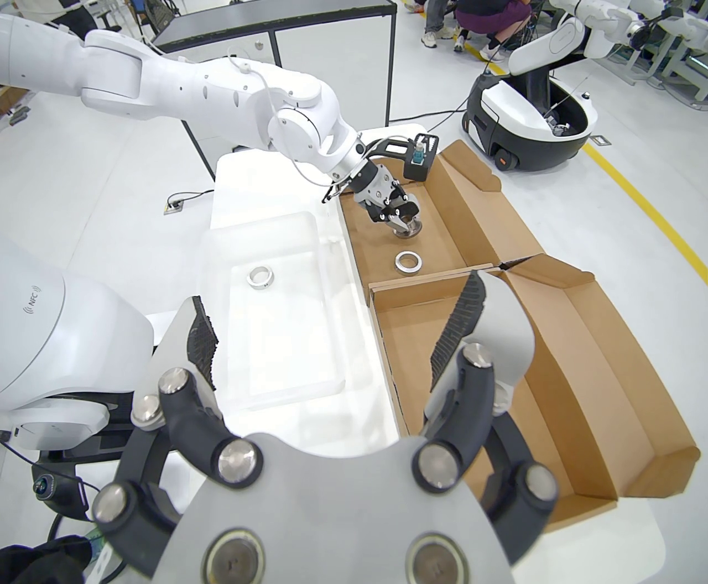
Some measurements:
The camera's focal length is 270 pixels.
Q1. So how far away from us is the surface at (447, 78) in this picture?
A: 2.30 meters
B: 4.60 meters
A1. A

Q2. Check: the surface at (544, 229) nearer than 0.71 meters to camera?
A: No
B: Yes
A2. A

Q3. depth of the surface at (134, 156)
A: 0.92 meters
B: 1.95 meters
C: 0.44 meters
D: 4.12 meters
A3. B

